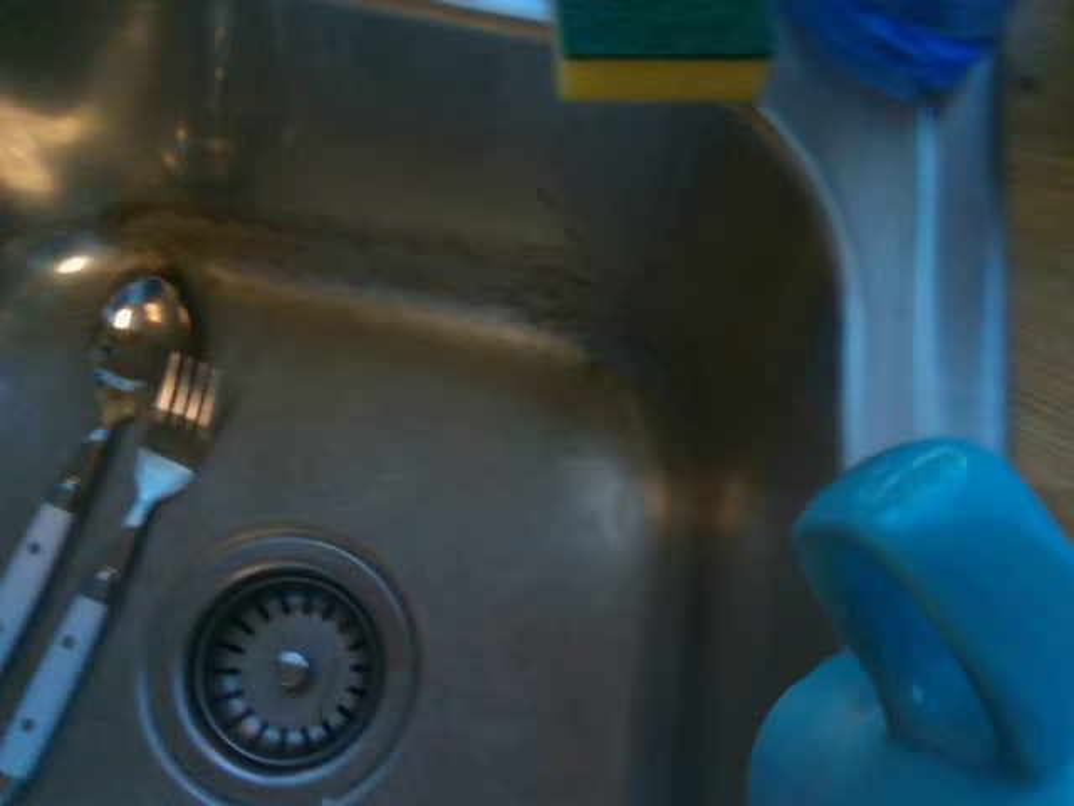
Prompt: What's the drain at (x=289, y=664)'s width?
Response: Roughly 6 cm.

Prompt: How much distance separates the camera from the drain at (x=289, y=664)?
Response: Roughly 31 cm.

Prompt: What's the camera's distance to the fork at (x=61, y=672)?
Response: Roughly 30 cm.

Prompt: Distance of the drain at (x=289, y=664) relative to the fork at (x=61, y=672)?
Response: Roughly 7 cm.

